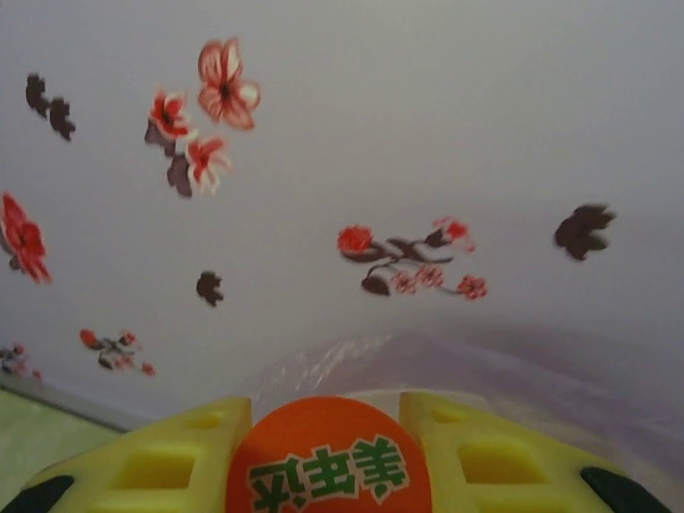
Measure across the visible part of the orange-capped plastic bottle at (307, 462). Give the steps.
True span: about 2.8 cm
Edges: (232, 462), (425, 462)
Span in pixels = 425 - 232 = 193 px
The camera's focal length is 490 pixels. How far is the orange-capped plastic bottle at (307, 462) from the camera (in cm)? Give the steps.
Depth = focal length * true span / span in pixels = 490 * 2.8 / 193 = 7.1 cm
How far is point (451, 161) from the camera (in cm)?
33.4
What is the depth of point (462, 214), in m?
0.348
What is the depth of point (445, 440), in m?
0.071
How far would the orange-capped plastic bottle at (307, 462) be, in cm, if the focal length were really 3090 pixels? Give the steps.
Depth = focal length * true span / span in pixels = 3090 * 2.8 / 193 = 44.8 cm
